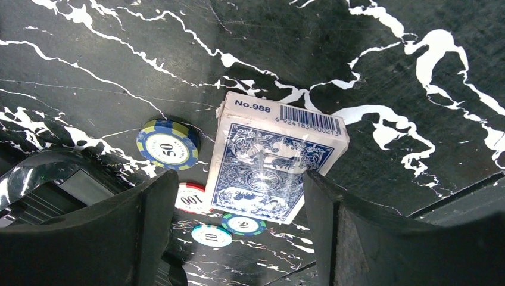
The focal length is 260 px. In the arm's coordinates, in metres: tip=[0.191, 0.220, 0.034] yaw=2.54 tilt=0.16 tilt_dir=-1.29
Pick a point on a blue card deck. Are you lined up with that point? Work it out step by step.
Blue card deck: at (270, 173)
Going straight down, the gripper lands at: (240, 170)
Offset right in the image ≈ 0.017 m
Offset up in the image ≈ 0.000 m
Image right, in the arm's axes = (cos(yaw), sin(yaw)) = (cos(2.54), sin(2.54)) = (-0.824, 0.566)
Image up, in the arm's axes = (-sin(yaw), cos(yaw)) = (-0.566, -0.824)
Move = offset right · image right + offset up · image up = 0.017 · (-0.824, 0.566) + 0.000 · (-0.566, -0.824) = (-0.014, 0.010) m
Goal = tip + move = (0.191, 0.220) + (-0.014, 0.010) = (0.177, 0.230) m
Distance to move = √((-0.014)² + 0.010²) = 0.017 m
Lined up (within 0.02 m)? 0.017 < 0.02, so yes
